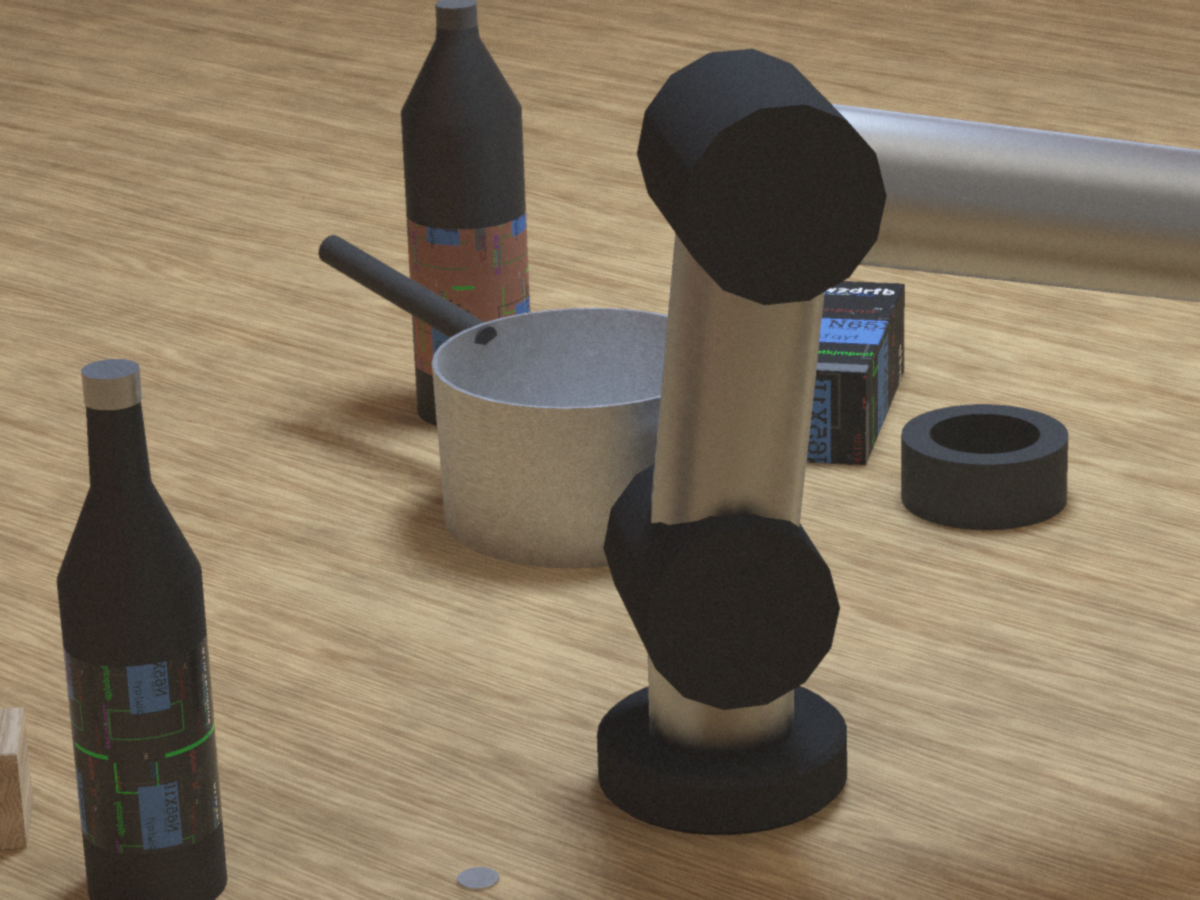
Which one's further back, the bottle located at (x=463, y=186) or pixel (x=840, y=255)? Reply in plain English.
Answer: The bottle located at (x=463, y=186), it's more distant.
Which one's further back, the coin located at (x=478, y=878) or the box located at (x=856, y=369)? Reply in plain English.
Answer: The box, it's more distant.
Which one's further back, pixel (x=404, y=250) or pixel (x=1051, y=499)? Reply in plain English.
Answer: Pixel (x=404, y=250), it's more distant.
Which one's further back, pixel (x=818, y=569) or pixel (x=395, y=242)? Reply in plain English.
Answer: Pixel (x=395, y=242), it's more distant.
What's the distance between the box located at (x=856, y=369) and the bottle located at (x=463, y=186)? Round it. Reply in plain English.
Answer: Looks like 1 foot.
